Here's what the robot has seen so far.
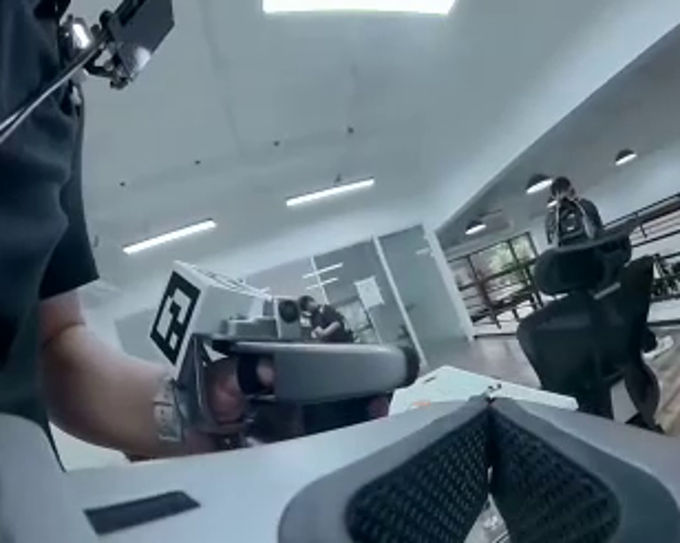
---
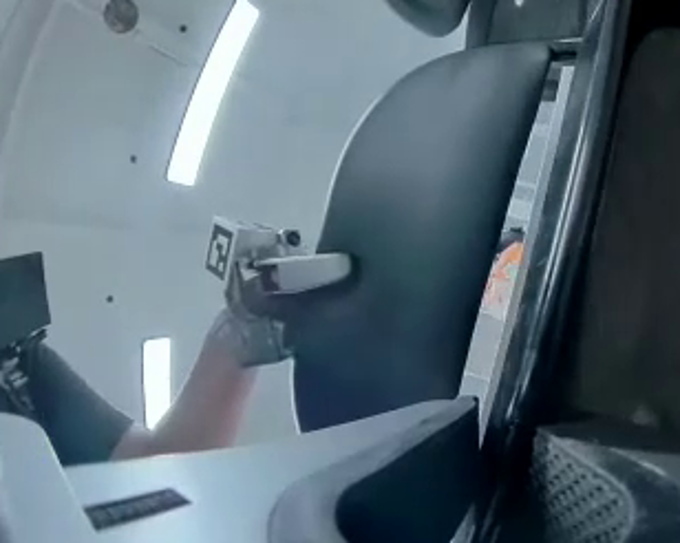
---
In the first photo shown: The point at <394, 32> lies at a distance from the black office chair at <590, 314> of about 3.06 meters.
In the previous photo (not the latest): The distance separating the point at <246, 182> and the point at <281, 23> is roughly 2.71 meters.
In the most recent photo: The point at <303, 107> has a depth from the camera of 3.24 meters.
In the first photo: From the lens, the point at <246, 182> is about 4.96 meters away.
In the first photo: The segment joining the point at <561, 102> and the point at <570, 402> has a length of 2.83 meters.
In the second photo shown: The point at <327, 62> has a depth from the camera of 3.17 meters.
